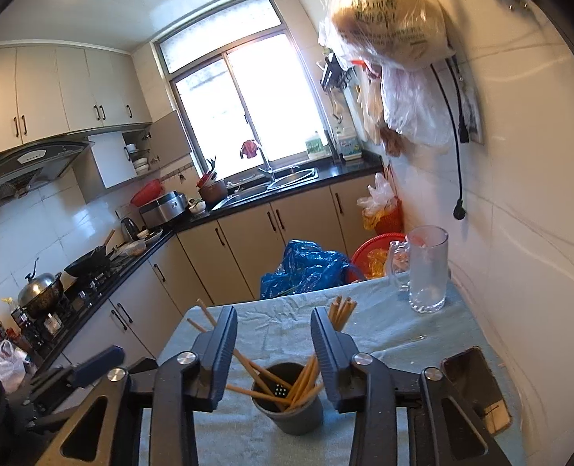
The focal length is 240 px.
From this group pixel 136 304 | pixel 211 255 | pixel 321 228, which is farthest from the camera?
pixel 211 255

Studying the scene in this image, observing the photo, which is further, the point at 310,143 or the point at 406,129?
the point at 310,143

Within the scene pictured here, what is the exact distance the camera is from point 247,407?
323 mm

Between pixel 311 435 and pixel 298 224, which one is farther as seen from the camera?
pixel 298 224

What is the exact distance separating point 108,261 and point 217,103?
153.7cm

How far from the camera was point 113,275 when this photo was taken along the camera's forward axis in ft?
3.464

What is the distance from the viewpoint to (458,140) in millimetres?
432

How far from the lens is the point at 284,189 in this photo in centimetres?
141.7

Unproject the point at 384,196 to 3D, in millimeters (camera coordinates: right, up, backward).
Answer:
(473, 180, -1090)

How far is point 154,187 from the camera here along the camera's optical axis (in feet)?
5.956

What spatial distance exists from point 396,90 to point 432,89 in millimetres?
92

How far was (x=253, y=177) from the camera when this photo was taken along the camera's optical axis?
1.990 metres

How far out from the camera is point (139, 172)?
1.725m

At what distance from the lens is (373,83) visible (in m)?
0.695

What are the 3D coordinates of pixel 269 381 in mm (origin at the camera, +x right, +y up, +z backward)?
(-22, -200, -279)

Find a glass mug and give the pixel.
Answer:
(427, 271)

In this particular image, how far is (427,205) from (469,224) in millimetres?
298

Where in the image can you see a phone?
(476,389)

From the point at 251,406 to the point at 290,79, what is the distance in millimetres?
2064
